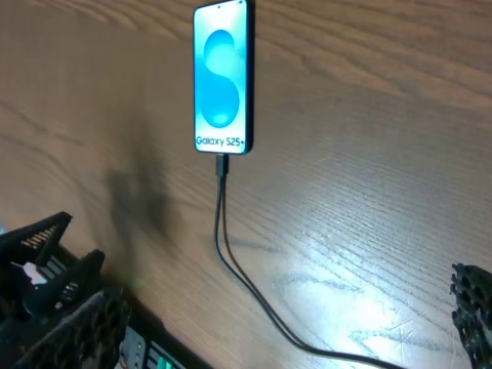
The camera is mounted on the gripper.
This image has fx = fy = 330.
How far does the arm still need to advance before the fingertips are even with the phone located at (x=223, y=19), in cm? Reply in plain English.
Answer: Ignoring sideways offset, the phone located at (x=223, y=19) is ahead of the fingertips along the gripper's pointing direction by 30.8 cm.
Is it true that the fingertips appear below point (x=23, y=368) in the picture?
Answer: No.
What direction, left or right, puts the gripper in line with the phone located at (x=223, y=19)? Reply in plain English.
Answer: To center on the phone located at (x=223, y=19), the arm must translate left.
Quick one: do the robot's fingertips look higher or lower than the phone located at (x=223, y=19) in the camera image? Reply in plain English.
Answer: In the camera image, the robot's fingertips appear lower than the phone located at (x=223, y=19).
